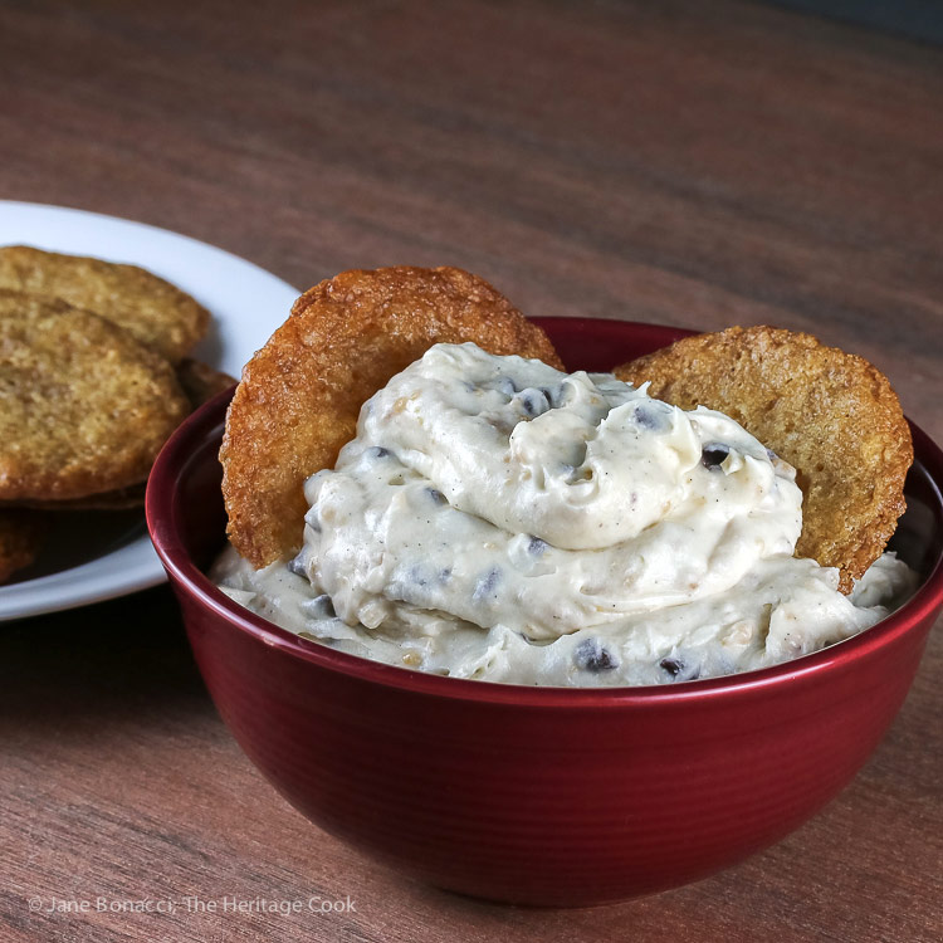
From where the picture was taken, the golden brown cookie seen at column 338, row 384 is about 40.3 cm away.
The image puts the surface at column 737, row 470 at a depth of 37.4 cm.
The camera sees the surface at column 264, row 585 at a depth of 38.1 cm.
